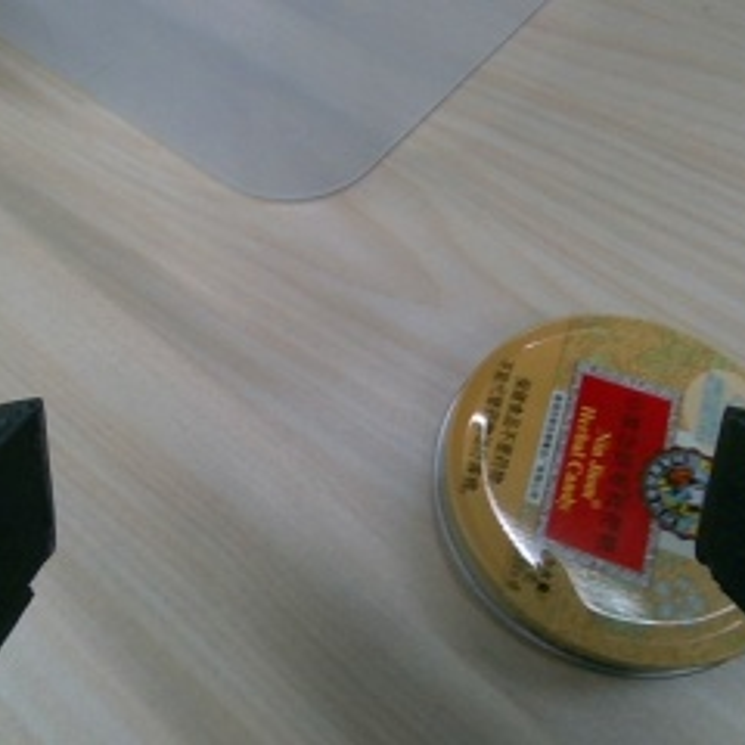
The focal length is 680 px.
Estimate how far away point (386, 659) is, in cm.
13.6
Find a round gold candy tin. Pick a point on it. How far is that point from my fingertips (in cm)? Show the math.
Where the fingertips would meet: at (359, 411), depth ≈ 11.2 cm
Round gold candy tin: at (578, 436), depth ≈ 13.1 cm
Forward = object depth − fingertip depth = 13.1 − 11.2 = 1.9 cm
Right of the fingertips ≈ 4.4 cm
Down from the fingertips ≈ 0.6 cm
Distance = √(forward² + right² + down²) = √(1.9² + 4.4² + 0.6²) = 4.8 cm
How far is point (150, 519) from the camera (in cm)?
15.0
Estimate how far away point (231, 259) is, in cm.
18.0
